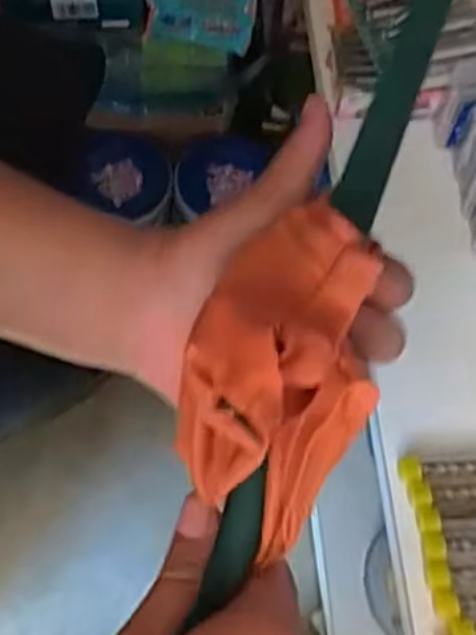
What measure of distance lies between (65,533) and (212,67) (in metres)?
0.479

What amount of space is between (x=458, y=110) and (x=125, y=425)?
1.492 ft

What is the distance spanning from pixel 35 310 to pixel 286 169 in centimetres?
12.2

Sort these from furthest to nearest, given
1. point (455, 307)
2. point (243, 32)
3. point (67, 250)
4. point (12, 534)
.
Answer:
point (12, 534), point (243, 32), point (455, 307), point (67, 250)

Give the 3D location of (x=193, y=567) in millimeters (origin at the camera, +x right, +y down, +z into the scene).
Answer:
(-18, 88, 295)

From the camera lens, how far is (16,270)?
312 millimetres

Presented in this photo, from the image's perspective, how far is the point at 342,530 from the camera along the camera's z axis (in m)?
0.740

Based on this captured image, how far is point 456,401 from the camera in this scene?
49.3cm

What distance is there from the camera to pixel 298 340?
258 mm

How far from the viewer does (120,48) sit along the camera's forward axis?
2.147ft

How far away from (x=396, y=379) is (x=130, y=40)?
37.4 cm

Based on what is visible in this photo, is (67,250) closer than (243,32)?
Yes

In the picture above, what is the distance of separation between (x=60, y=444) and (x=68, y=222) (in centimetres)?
53.0

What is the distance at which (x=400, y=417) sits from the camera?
1.600 feet

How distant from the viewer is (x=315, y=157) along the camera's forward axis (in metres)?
0.321

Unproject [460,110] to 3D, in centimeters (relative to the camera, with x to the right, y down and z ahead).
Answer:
(15.4, -14.5, 52.9)

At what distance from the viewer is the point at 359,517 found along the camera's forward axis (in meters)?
0.738

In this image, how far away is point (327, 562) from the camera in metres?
0.745

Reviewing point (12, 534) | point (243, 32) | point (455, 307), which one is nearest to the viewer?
point (455, 307)

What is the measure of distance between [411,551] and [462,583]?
0.030 meters

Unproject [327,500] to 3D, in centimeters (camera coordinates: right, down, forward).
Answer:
(7.8, 15.9, 74.4)

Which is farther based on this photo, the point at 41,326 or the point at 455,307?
the point at 455,307
